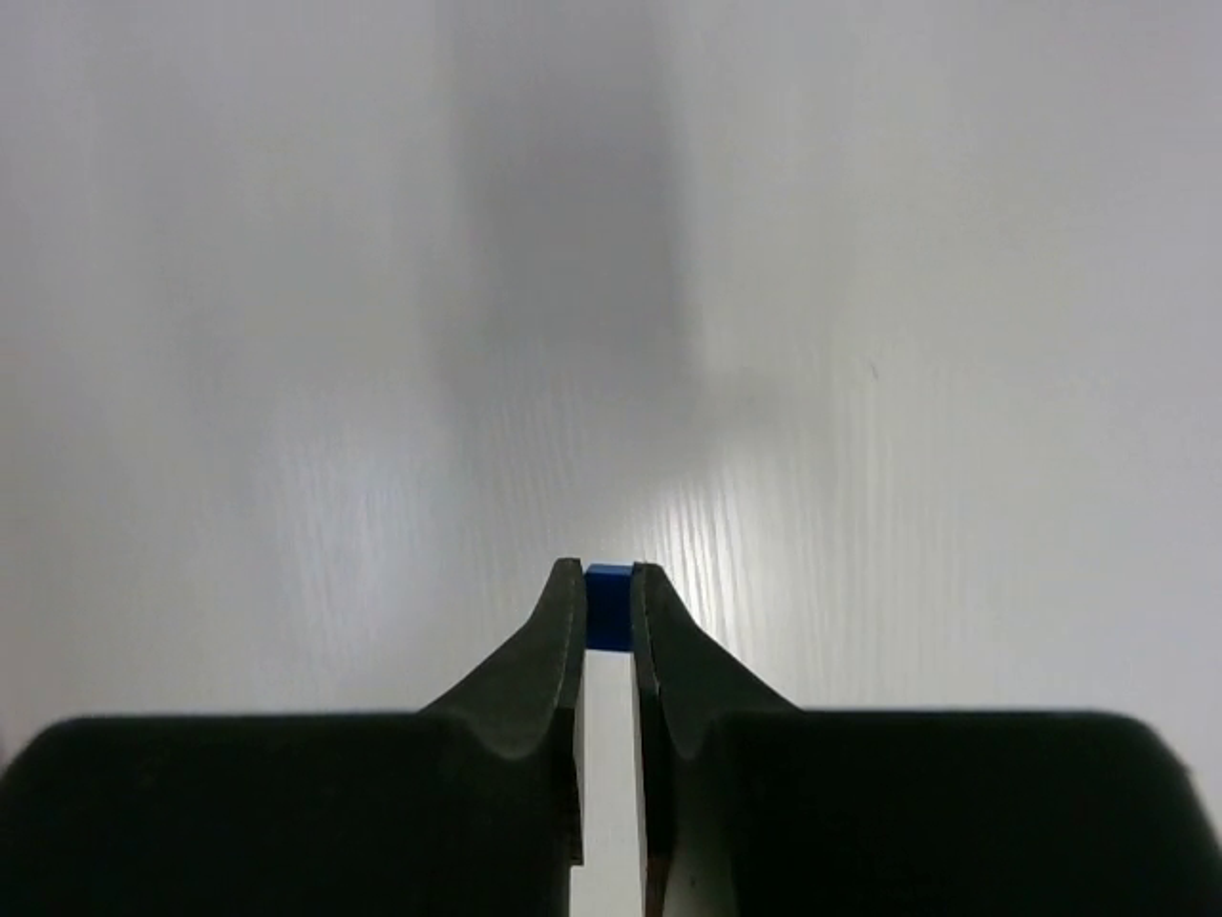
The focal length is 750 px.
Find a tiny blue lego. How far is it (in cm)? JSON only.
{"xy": [608, 612], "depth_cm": 13.6}
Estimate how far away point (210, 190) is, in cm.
22.9
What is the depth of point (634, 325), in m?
0.24
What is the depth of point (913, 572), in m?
0.25
